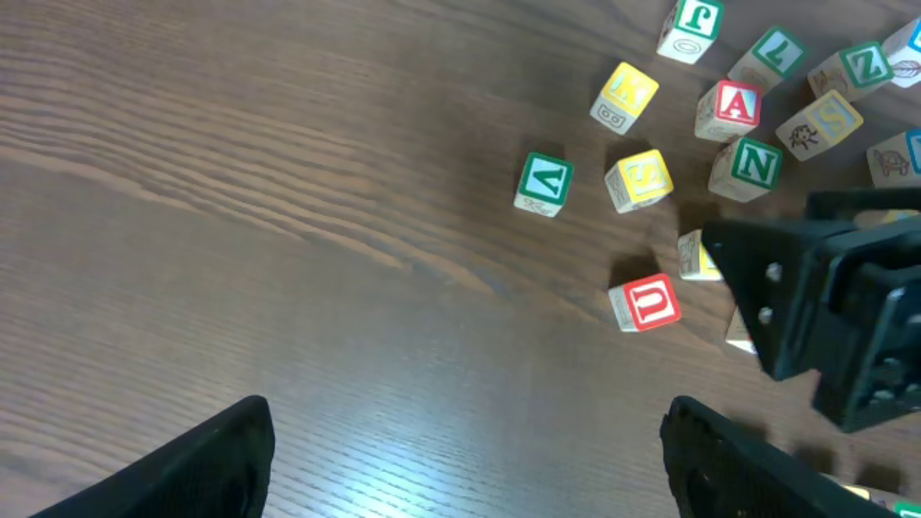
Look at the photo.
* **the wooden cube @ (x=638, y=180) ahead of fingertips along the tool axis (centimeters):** 22.3
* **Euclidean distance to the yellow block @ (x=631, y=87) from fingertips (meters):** 0.285
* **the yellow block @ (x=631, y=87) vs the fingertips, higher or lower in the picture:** higher
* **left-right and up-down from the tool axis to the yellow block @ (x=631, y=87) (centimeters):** right 11.2, up 3.9
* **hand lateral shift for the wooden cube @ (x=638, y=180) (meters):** right 0.113
